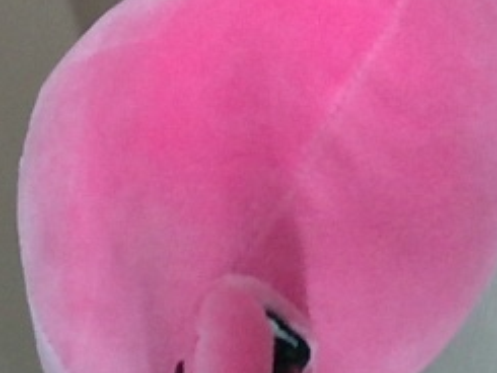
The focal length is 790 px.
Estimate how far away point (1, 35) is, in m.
0.334
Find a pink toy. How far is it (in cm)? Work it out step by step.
Location: (289, 132)
Endpoints: (49, 81), (427, 361)
Size in pixels = √((427 - 49)² + (361 - 81)²) = 470 px
True size ≈ 10.9 cm
Distance = focal length × true size / size in pixels = 790 × 10.9 / 470 = 18.3 cm
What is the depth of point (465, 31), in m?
0.185
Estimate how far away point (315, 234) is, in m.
0.167
